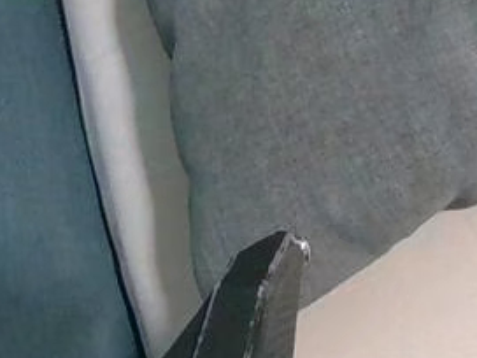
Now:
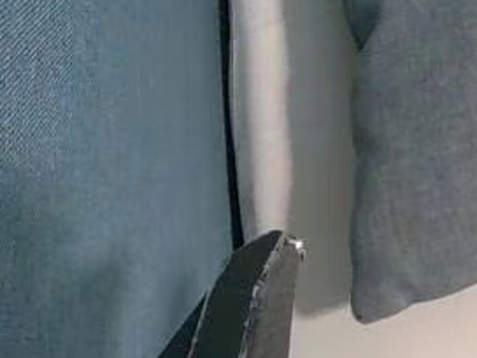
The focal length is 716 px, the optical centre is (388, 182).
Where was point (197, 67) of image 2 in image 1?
[26, 116]
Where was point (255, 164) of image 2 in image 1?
[117, 199]
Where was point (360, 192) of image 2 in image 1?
[189, 222]
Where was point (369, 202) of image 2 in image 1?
[197, 232]
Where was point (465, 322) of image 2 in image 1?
[342, 323]
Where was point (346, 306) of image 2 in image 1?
hidden
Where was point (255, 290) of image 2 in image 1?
on the gripper
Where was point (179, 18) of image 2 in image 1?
out of view
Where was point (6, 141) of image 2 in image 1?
out of view
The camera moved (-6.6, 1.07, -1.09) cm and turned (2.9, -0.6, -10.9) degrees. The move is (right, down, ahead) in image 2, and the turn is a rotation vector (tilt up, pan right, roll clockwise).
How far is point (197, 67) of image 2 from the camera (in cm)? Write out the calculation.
Same point in image 1: (26, 116)
Lens distortion: small
Corrected for the turn = (26, 116) rotated by (-2.9, 0.6, 10.9) degrees = (53, 87)
Shift in x = 53 − 197 = -144 px
Pixels from centre = 53 − 388 = -335 px
Depth = (focal length × move right − pixels from centre × move ahead) ÷ shift = (716 × (-6.6) − (-335) × (-1.09)) ÷ (-144) = (-4725.6 − 365.15) ÷ (-144) = -5090.75 ÷ (-144) = 35.4 cm
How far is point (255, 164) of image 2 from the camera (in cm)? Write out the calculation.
Same point in image 1: (117, 199)
Lens distortion: small
Corrected for the turn = (117, 199) rotated by (-2.9, 0.6, 10.9) degrees = (124, 184)
Shift in x = 124 − 255 = -131 px
Pixels from centre = 124 − 388 = -264 px
Depth = (focal length × move right − pixels from centre × move ahead) ÷ shift = (716 × (-6.6) − (-264) × (-1.09)) ÷ (-131) = (-4725.6 − 287.76) ÷ (-131) = -5013.36 ÷ (-131) = 38.3 cm
